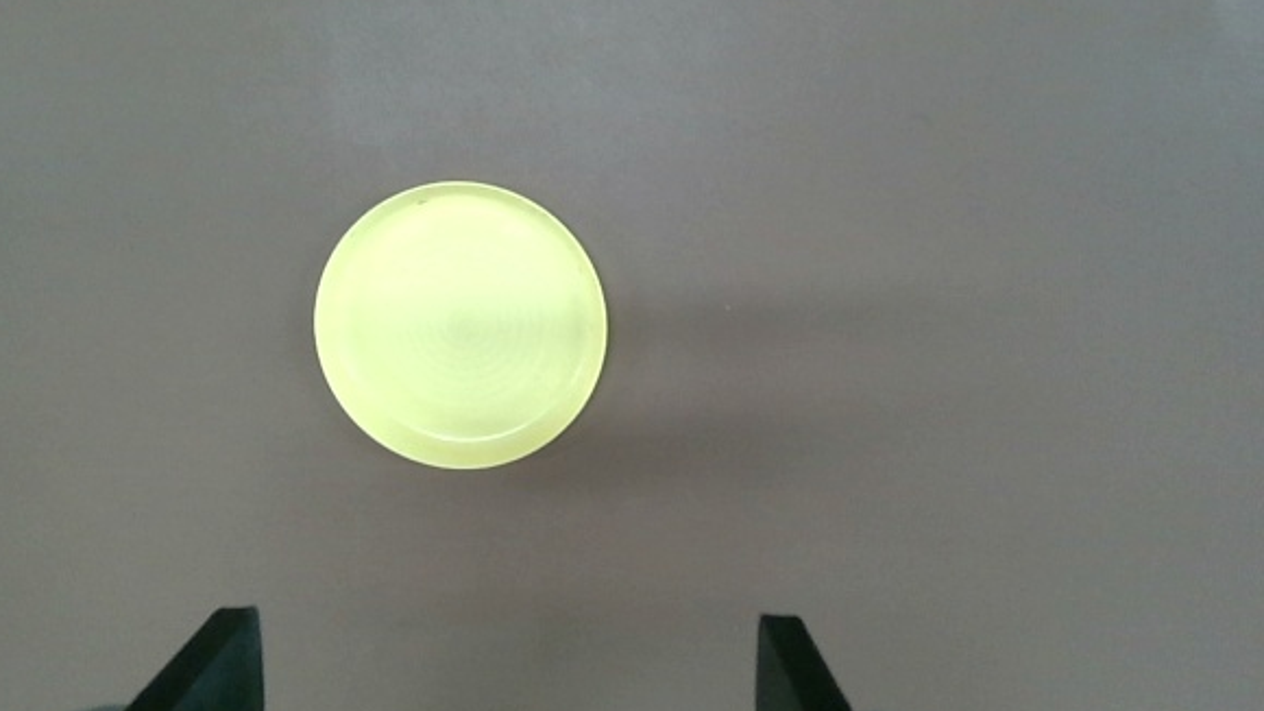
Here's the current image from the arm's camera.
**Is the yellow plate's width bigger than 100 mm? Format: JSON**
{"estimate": true}

